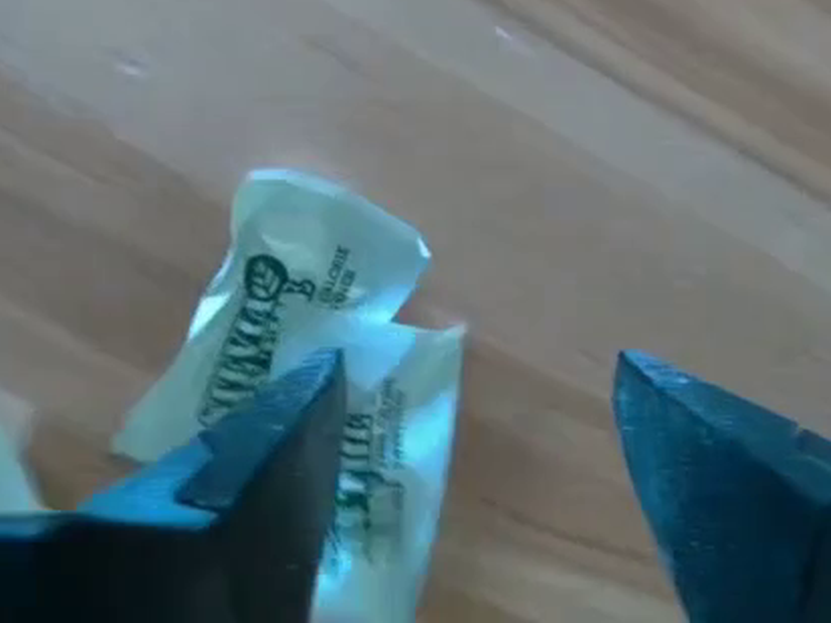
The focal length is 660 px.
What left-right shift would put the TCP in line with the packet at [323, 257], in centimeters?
2.7 left

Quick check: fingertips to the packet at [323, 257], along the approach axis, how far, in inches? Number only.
0.3

